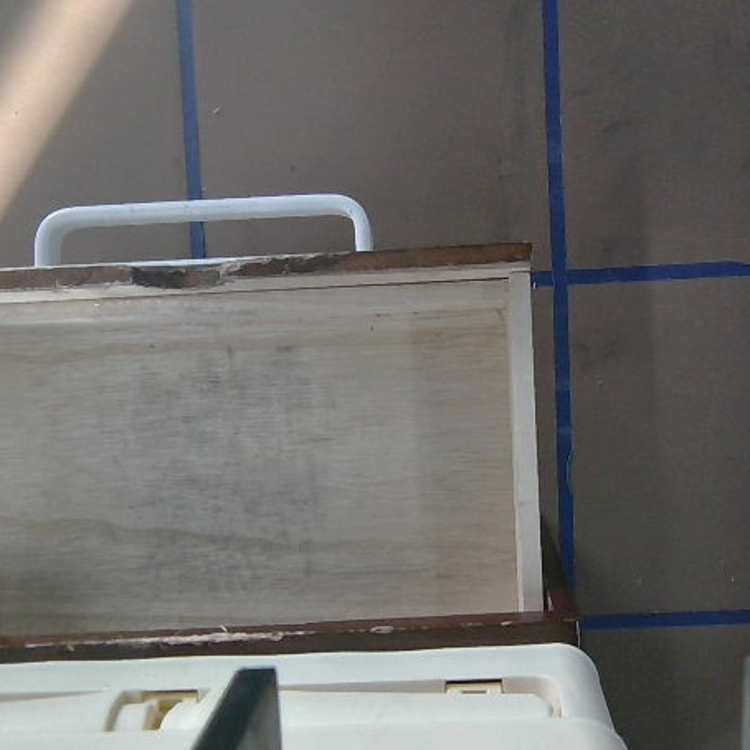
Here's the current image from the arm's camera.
From the fingertips, the distance to the handle comes to 0.327 m.
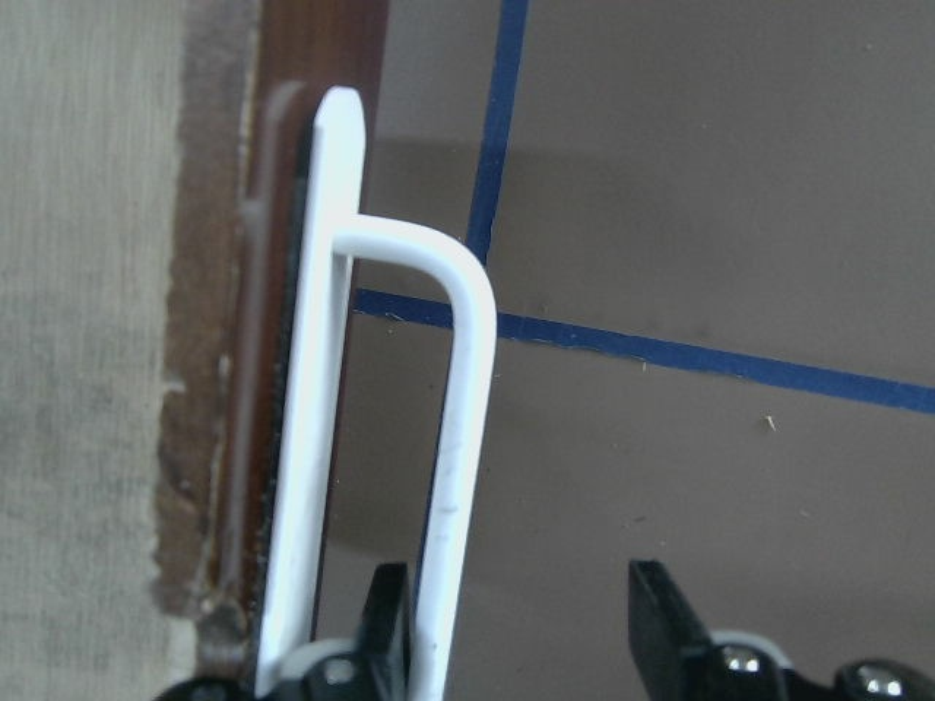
From the fingertips, the distance to the handle comes to 0.096 m.
